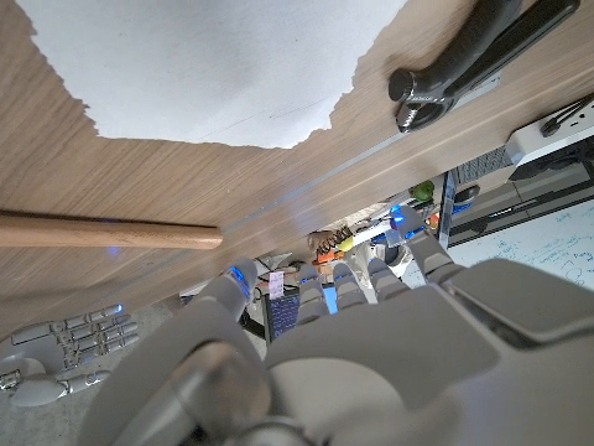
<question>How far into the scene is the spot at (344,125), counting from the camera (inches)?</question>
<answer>roughly 12.0in</answer>
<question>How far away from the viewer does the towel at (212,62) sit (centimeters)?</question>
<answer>roughly 18.9cm</answer>
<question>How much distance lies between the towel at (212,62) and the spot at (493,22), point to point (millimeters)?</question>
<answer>roughly 205mm</answer>
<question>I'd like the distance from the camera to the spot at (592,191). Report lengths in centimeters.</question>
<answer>roughly 151.5cm</answer>
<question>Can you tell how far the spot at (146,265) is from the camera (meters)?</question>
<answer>roughly 0.542m</answer>
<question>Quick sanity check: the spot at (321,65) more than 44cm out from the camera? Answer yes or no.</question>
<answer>no</answer>
